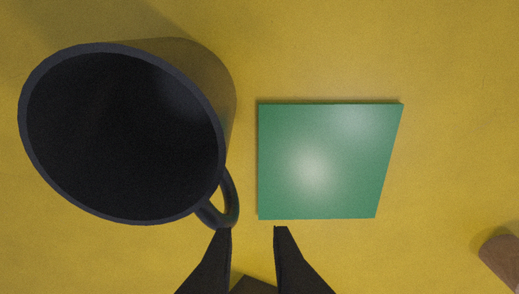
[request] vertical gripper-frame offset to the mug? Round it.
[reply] 3 cm up
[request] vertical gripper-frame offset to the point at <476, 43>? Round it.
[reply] 9 cm up
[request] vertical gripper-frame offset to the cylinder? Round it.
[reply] 9 cm down
